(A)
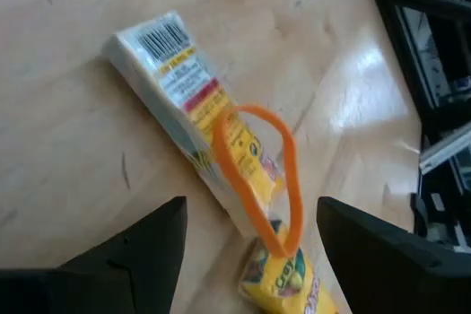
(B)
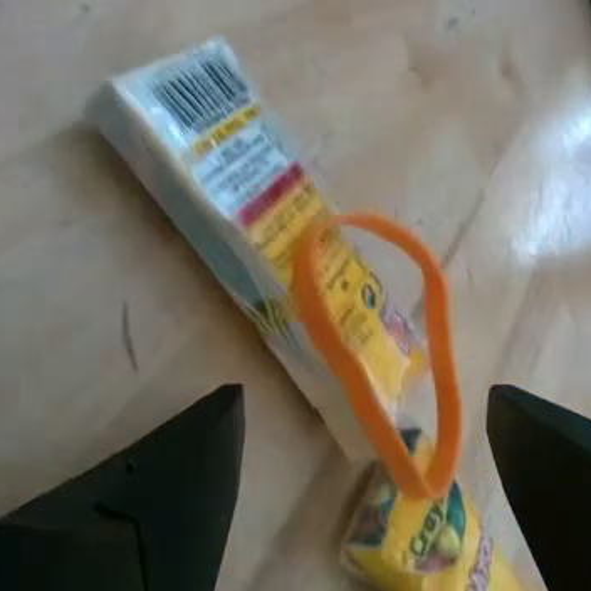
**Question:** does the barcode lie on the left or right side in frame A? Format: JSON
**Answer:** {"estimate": "left"}

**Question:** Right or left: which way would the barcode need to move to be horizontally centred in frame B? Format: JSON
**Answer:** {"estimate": "right"}

